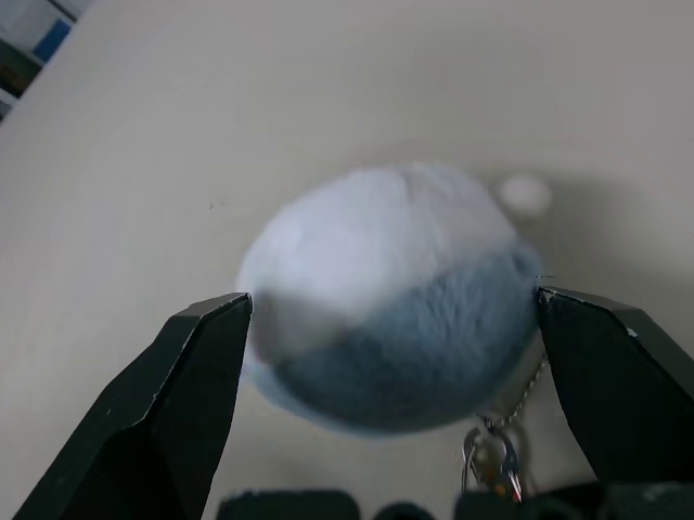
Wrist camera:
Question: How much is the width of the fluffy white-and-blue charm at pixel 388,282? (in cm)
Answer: roughly 6.5 cm

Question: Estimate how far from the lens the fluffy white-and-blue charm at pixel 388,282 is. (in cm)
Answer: roughly 8.5 cm

